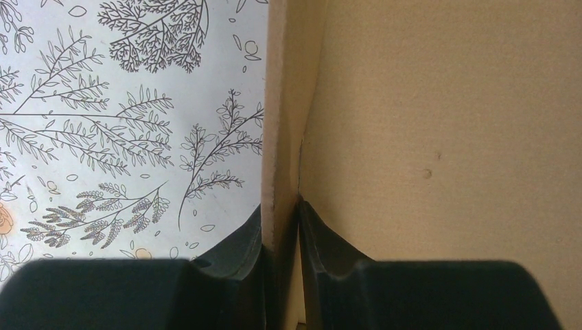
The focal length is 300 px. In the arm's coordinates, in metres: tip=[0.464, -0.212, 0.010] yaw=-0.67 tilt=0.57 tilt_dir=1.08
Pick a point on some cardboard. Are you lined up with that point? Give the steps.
Cardboard: at (437, 172)
Going straight down, the gripper lands at: (288, 205)
Error right in the image ≈ 0.069 m
Error up in the image ≈ 0.020 m
Image right, in the arm's axes = (cos(yaw), sin(yaw)) = (cos(-0.67), sin(-0.67)) = (0.784, -0.621)
Image up, in the arm's axes = (-sin(yaw), cos(yaw)) = (0.621, 0.784)
Move = error right * image right + error up * image up = 0.069 * (0.784, -0.621) + 0.020 * (0.621, 0.784) = (0.067, -0.027) m
Goal = tip + move = (0.464, -0.212) + (0.067, -0.027) = (0.531, -0.239) m
Distance to move = sqrt(0.067^2 + (-0.027)^2) = 0.072 m
Lined up (within 0.02 m)? 0.072 >= 0.02, so no
